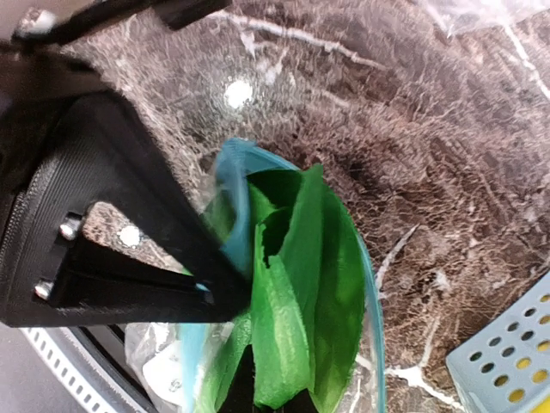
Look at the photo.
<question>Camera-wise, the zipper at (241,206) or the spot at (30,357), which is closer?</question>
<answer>zipper at (241,206)</answer>
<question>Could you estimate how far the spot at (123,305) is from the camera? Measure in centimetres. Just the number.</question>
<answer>7.8</answer>
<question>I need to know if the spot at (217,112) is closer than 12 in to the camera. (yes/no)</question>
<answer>yes</answer>
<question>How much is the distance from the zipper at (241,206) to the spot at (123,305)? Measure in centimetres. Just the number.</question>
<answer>5.8</answer>
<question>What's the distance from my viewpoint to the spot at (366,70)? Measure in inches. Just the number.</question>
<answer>6.2</answer>
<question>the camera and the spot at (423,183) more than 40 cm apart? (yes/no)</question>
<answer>no</answer>
